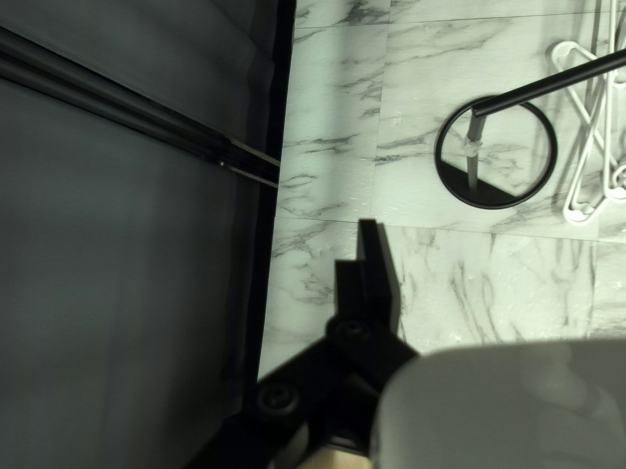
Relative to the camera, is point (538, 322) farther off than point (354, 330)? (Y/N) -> Y
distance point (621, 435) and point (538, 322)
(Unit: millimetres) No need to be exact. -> 630 mm
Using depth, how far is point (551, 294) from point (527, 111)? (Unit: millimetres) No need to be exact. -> 253 mm
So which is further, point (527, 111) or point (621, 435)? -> point (527, 111)
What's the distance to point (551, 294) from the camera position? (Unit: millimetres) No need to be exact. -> 632 mm
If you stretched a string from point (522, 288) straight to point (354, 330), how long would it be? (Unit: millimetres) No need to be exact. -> 607 mm
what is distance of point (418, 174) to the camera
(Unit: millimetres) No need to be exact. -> 705 mm
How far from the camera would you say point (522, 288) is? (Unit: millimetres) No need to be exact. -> 645 mm
